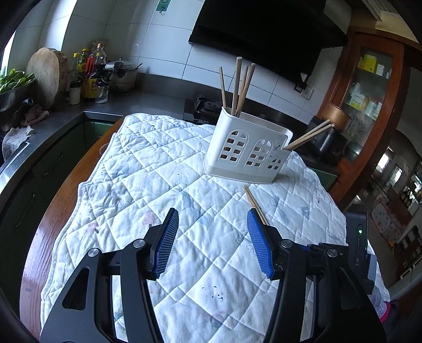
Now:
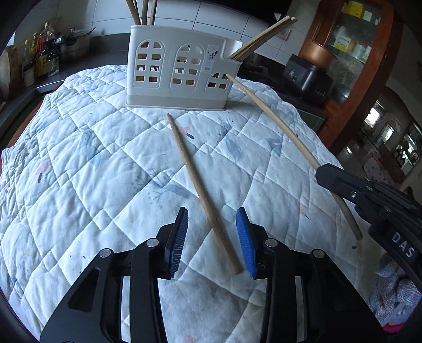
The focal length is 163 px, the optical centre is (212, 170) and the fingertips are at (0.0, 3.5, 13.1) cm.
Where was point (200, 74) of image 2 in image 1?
[265, 160]
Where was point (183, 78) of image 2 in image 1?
[254, 161]
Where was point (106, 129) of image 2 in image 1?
[202, 195]
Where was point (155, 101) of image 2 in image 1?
[230, 174]
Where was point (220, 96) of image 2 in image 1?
[272, 174]
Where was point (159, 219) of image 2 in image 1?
[256, 262]
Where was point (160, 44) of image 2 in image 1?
[246, 135]
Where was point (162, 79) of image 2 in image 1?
[240, 160]
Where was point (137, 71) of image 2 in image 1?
[223, 151]
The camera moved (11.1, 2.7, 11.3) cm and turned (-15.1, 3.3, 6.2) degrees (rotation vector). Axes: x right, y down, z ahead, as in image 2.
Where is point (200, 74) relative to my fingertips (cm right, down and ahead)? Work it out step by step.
Match in image 1: (265, 160)
Lens distortion: too large to triangulate
Depth ≈ 22.9 cm
Right of the camera ≈ -2.0 cm
Down from the camera ≈ -15.5 cm
Offset = (right, down, depth) − fingertips = (-2.0, -15.5, 22.9) − (0.0, 3.5, 13.1) = (-2.0, -19.0, 9.8) cm
Is that point where the fingertips would close? no
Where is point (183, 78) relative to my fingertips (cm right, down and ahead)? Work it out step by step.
Match in image 1: (254, 161)
Lens distortion: too large to triangulate
Depth ≈ 22.8 cm
Right of the camera ≈ -4.6 cm
Down from the camera ≈ -14.8 cm
Offset = (right, down, depth) − fingertips = (-4.6, -14.8, 22.8) − (0.0, 3.5, 13.1) = (-4.6, -18.3, 9.7) cm
Is that point where the fingertips would close? no
